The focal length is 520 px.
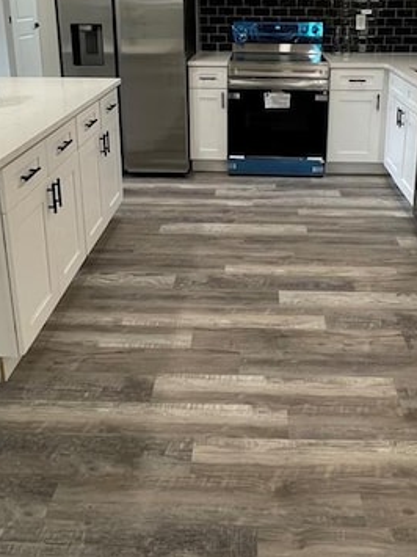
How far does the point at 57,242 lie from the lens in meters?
2.52

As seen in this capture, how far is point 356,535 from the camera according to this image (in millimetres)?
1733

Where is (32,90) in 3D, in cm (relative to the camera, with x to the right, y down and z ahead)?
(-101, -110, 287)

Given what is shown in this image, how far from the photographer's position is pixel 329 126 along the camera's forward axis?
12.9 ft

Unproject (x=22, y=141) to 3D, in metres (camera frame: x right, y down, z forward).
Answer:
(-0.72, -0.55, 1.99)

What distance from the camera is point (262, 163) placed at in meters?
4.14

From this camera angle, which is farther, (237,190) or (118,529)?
(237,190)

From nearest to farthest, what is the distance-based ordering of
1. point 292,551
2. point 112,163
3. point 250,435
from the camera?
point 292,551 → point 250,435 → point 112,163

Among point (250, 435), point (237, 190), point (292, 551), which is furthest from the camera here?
point (237, 190)

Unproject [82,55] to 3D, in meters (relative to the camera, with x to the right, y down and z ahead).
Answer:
(-1.01, -1.78, 3.87)

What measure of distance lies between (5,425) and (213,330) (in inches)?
35.0

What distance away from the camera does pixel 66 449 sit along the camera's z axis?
2.04 m

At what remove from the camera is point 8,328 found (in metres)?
2.20

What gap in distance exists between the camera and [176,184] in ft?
13.5

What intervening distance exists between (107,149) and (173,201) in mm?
764

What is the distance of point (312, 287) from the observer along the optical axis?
109 inches

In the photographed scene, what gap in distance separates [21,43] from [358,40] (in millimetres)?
3639

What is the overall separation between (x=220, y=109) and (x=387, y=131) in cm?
134

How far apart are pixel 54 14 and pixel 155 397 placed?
305 cm

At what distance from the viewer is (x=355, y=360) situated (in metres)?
2.33

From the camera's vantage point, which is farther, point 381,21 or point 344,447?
point 381,21

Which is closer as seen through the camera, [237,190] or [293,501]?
[293,501]

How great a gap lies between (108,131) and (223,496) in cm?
212
